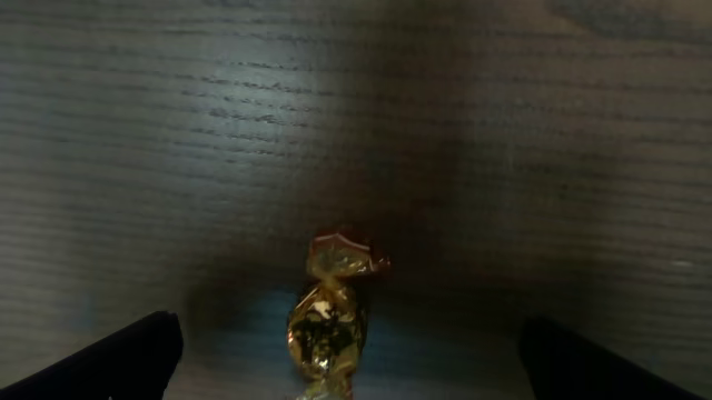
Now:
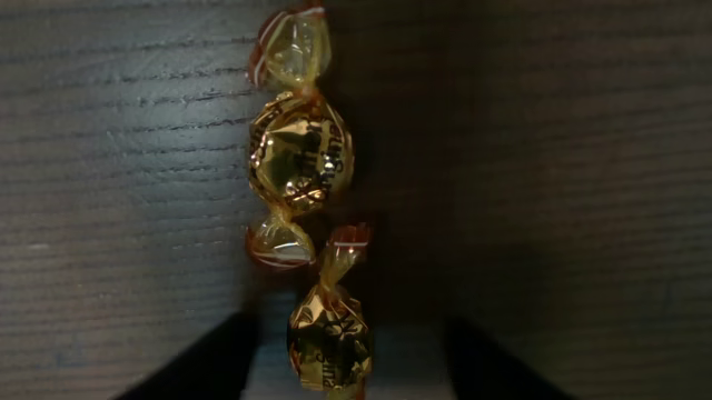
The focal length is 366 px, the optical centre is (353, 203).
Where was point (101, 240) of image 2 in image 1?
out of view
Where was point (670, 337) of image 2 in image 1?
out of view
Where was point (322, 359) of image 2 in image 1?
on the gripper
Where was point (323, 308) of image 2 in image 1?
moved
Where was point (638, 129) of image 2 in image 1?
out of view
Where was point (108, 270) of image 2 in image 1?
out of view
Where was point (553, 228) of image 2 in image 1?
out of view
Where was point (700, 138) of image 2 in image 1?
out of view
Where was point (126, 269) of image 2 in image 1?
out of view
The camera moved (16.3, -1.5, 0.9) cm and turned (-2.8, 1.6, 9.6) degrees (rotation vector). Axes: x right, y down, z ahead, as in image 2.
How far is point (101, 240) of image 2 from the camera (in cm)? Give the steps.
Same point in image 1: out of view, so can't triangulate
Depth by eye ≈ 8.8 cm
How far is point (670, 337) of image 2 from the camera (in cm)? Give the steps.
Same point in image 1: out of view, so can't triangulate
Depth by eye ≈ 10.0 cm
